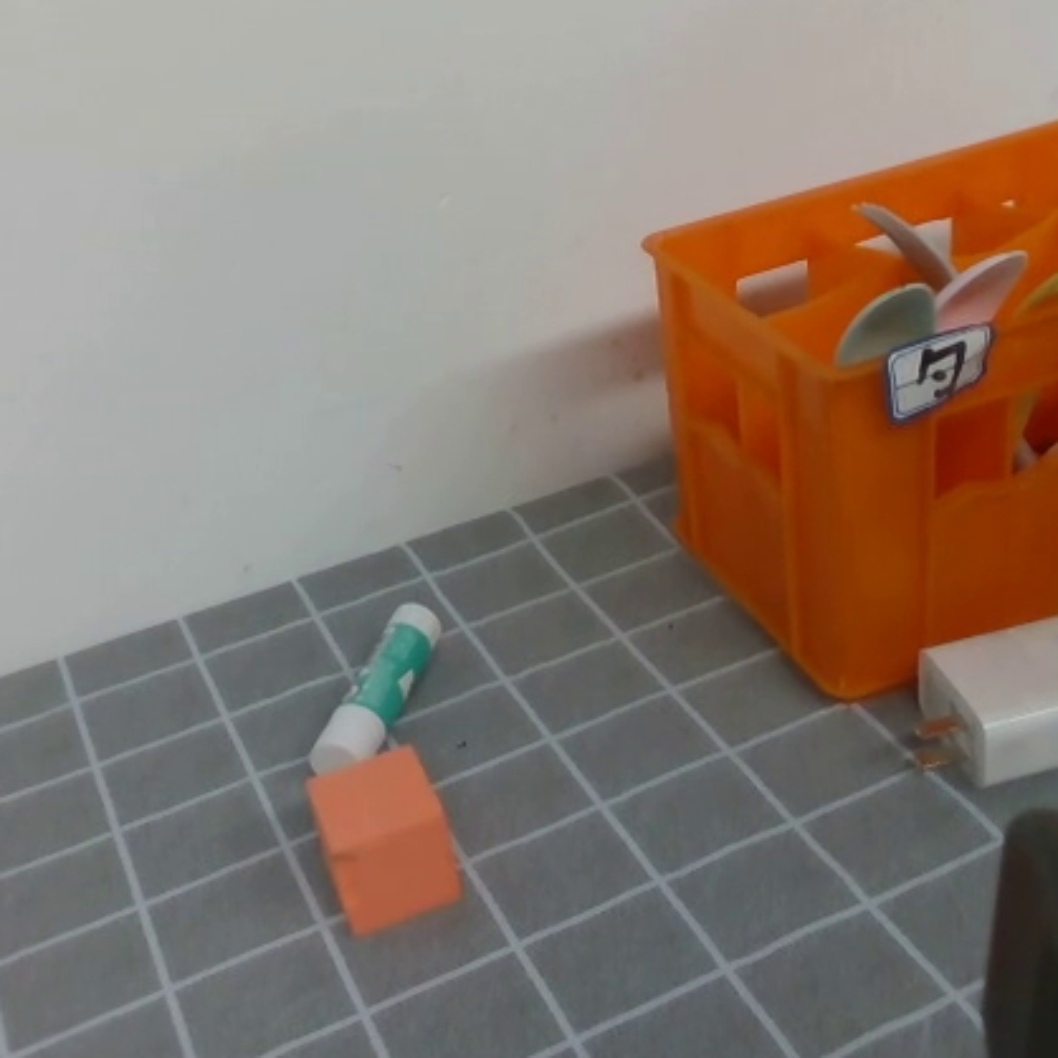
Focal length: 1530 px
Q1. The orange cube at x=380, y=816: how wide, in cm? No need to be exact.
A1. about 4 cm

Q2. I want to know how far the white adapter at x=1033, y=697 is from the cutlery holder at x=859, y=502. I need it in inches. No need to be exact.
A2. about 3 in

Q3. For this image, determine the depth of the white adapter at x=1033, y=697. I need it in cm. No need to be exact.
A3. about 49 cm

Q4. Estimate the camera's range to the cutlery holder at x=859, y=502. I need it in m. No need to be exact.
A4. about 0.49 m

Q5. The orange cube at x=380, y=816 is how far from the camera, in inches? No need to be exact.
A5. about 18 in

